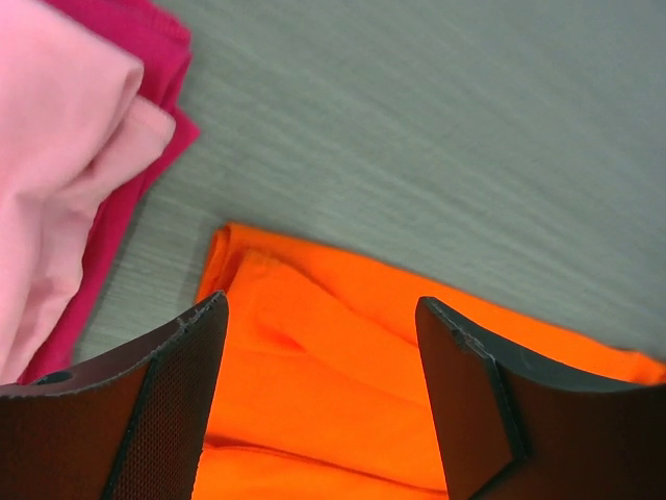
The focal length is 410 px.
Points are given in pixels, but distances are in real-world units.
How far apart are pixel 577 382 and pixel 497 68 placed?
28.8 cm

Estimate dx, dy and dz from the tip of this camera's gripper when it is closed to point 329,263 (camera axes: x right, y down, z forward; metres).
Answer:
(0.000, -0.012, 0.105)

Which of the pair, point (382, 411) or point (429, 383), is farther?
point (382, 411)

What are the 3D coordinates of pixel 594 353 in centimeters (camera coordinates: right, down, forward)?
(23.6, 9.2, 36.6)

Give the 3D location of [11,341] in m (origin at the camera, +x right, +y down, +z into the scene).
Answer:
(-0.126, 0.035, 0.157)

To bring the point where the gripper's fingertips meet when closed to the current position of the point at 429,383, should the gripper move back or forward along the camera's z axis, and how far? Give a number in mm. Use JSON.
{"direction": "back", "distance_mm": 19}

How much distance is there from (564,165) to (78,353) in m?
0.37

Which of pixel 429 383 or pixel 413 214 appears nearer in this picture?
pixel 429 383

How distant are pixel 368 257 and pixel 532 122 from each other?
0.574ft

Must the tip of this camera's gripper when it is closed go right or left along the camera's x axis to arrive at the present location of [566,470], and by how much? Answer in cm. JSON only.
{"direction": "right", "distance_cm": 3.9}

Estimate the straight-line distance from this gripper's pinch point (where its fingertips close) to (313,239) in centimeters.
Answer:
10.7

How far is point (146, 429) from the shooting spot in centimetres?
8.0

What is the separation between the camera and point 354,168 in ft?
0.85

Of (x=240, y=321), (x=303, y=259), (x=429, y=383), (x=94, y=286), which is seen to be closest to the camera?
(x=429, y=383)

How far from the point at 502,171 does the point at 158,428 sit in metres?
0.29

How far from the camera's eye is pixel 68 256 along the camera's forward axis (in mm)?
169

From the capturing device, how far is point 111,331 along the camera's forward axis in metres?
0.21

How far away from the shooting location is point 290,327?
0.23 m

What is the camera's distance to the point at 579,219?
0.35m

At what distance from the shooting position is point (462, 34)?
11.09 inches

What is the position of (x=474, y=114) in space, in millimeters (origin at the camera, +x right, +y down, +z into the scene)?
(101, -99, 292)

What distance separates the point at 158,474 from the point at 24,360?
0.12 m

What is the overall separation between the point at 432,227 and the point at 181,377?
222 millimetres

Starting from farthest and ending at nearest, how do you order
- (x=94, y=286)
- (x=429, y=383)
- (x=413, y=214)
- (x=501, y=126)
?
1. (x=501, y=126)
2. (x=413, y=214)
3. (x=94, y=286)
4. (x=429, y=383)

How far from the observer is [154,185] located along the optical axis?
0.21m

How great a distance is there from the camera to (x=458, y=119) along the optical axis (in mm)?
287

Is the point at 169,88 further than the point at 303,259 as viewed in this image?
No
